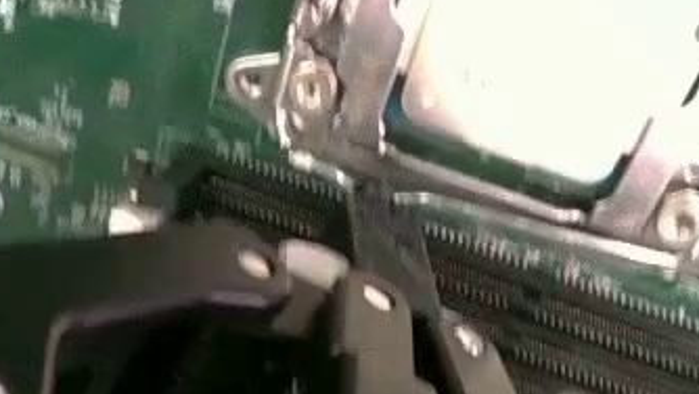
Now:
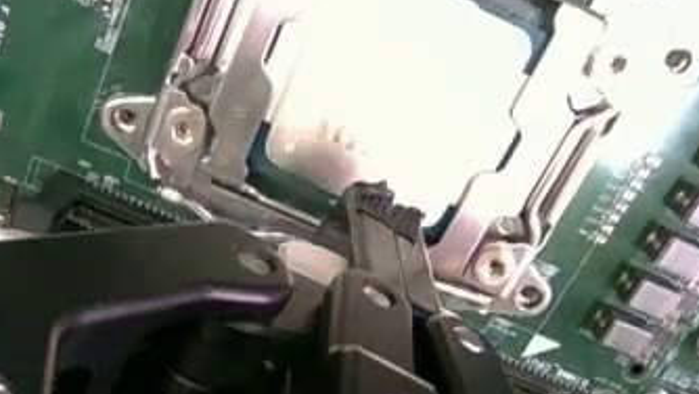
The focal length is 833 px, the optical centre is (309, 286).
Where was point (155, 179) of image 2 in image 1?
[286, 145]
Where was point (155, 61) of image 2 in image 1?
[278, 15]
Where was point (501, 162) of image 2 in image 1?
[686, 96]
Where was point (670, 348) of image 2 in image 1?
out of view
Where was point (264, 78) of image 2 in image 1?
[395, 23]
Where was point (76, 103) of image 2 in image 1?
[200, 70]
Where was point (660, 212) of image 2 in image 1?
out of view
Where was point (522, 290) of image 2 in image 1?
out of view
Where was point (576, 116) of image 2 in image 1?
out of view
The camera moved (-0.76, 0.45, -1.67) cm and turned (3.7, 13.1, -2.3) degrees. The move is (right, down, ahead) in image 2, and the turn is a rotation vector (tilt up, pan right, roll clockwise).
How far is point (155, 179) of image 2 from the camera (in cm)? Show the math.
In image 1: (286, 145)
Lens distortion: small
Corrected for the turn = (286, 145) rotated by (-3.7, -13.1, 2.3) degrees = (97, 192)
Disparity in x = 97 - 155 = -58 px
Pixels from centre = 97 - 309 = -212 px
Depth = (focal length × move right - pixels from centre × move ahead) / disparity = (833 × (-0.76) - (-212) × (-1.67)) / (-58) = (-633.08 - 354.04) / (-58) = -987.12 / (-58) = 17.0 cm
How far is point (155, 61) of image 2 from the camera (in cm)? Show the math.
In image 1: (278, 15)
Lens distortion: small
Corrected for the turn = (278, 15) rotated by (-3.7, -13.1, 2.3) degrees = (95, 61)
Disparity in x = 95 - 155 = -60 px
Pixels from centre = 95 - 309 = -214 px
Depth = (focal length × move right - pixels from centre × move ahead) / disparity = (833 × (-0.76) - (-214) × (-1.67)) / (-60) = (-633.08 - 357.38) / (-60) = -990.46 / (-60) = 16.5 cm
